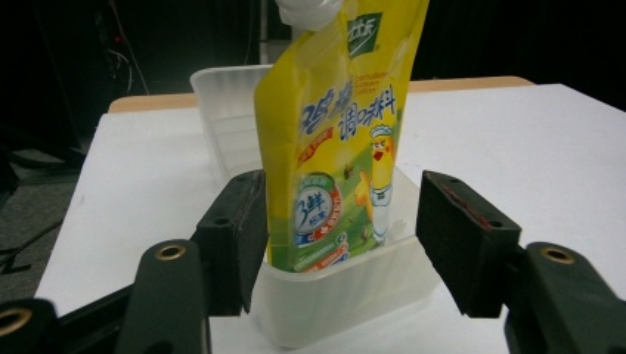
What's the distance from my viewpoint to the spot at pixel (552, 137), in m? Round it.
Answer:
0.44m
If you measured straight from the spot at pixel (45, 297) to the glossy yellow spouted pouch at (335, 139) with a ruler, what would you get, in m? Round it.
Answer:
0.21m
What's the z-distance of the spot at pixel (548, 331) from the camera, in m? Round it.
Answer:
0.05m
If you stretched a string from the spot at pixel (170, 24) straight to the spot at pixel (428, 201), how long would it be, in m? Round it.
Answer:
1.71m
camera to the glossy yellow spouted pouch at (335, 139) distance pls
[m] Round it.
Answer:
0.17m
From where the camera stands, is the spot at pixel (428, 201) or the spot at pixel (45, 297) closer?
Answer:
The spot at pixel (428, 201)
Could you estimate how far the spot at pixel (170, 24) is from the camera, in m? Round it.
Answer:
1.48m
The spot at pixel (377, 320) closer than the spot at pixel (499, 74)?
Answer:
Yes
